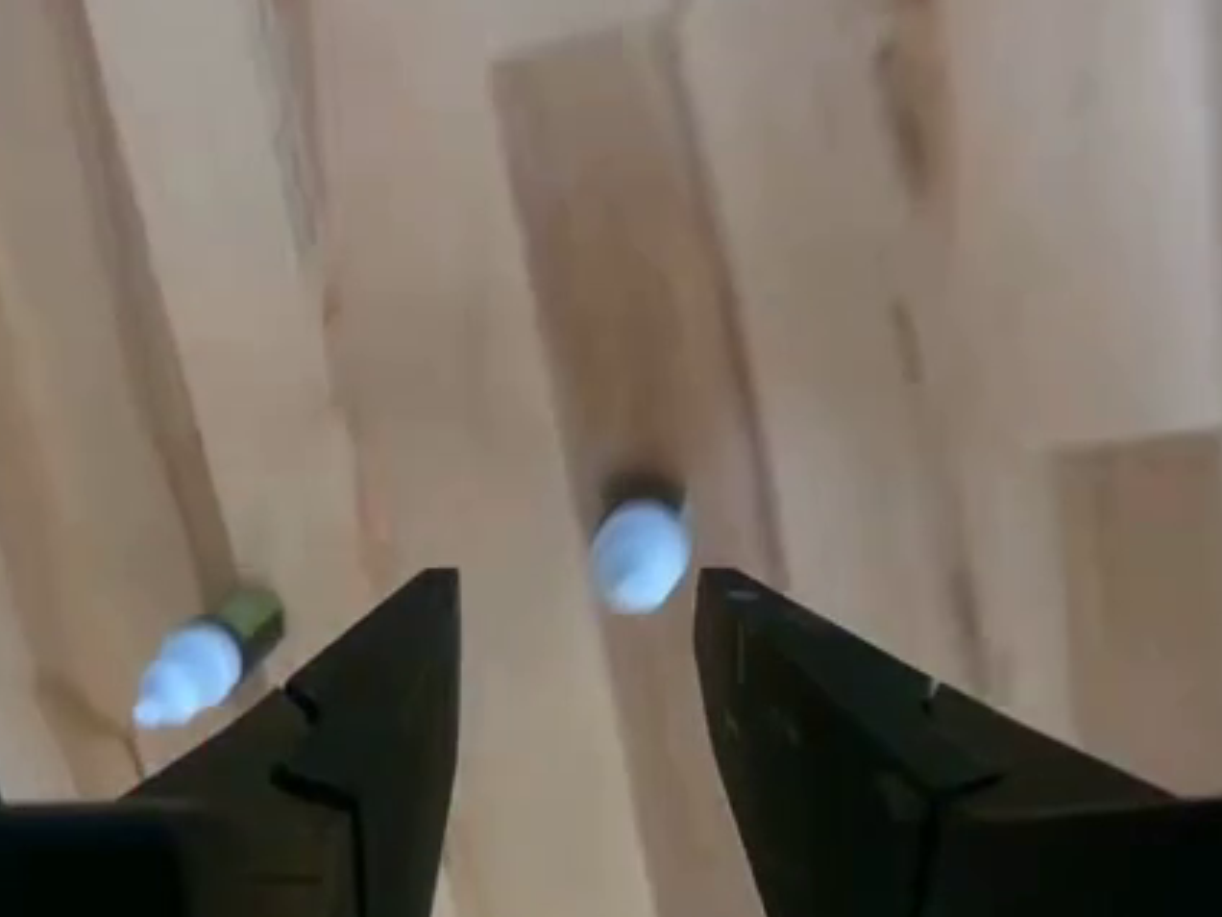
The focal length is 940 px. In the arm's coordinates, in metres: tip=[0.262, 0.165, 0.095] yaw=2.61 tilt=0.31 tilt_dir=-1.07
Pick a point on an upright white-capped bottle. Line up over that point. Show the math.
Upright white-capped bottle: at (638, 549)
Going straight down, the gripper lands at: (677, 437)
Error right in the picture ≈ -0.005 m
Error up in the picture ≈ -0.018 m
Picture right, in the arm's axes = (cos(yaw), sin(yaw)) = (cos(2.61), sin(2.61)) = (-0.862, 0.507)
Picture up, in the arm's axes = (-sin(yaw), cos(yaw)) = (-0.507, -0.862)
Move = error right × picture right + error up × picture up = -0.005 × (-0.862, 0.507) + (-0.018) × (-0.507, -0.862) = (0.013, 0.013) m
Goal = tip + move = (0.262, 0.165) + (0.013, 0.013) = (0.275, 0.178) m
Distance to move = √(0.013² + 0.013²) = 0.018 m
Lined up before moving (within 0.02 m)? 0.018 < 0.02, so yes
